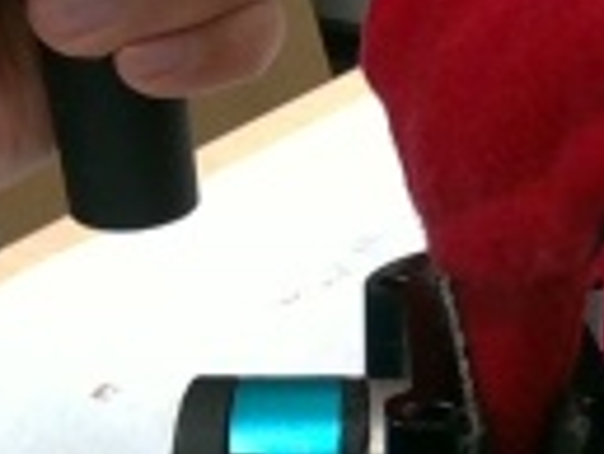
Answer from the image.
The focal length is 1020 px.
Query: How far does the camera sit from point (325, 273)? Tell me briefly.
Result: Point (325, 273) sits about 40.5 centimeters away.
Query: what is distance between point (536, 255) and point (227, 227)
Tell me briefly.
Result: Somewhere around 39.3 centimeters.
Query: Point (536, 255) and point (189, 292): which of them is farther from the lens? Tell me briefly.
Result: My answer is point (189, 292).
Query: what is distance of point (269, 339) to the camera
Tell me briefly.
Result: Estimated at 37.5 centimeters.
